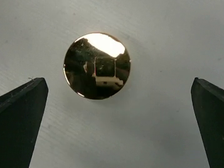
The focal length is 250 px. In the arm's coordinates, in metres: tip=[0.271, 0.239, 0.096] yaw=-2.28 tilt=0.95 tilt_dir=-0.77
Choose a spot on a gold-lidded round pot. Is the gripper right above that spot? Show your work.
Gold-lidded round pot: at (97, 65)
Going straight down, the gripper lands at: (113, 80)
Error right in the picture ~ -0.013 m
Error up in the picture ~ 0.011 m
Picture right, in the arm's axes = (cos(yaw), sin(yaw)) = (cos(-2.28), sin(-2.28)) = (-0.651, -0.759)
Picture up, in the arm's axes = (-sin(yaw), cos(yaw)) = (0.759, -0.651)
Move = error right * picture right + error up * picture up = -0.013 * (-0.651, -0.759) + 0.011 * (0.759, -0.651) = (0.017, 0.003) m
Target = tip + move = (0.271, 0.239) + (0.017, 0.003) = (0.288, 0.242) m
Length of the move = sqrt(0.017**2 + 0.003**2) = 0.017 m
Lined up (within 0.02 m)? 0.017 < 0.02, so yes
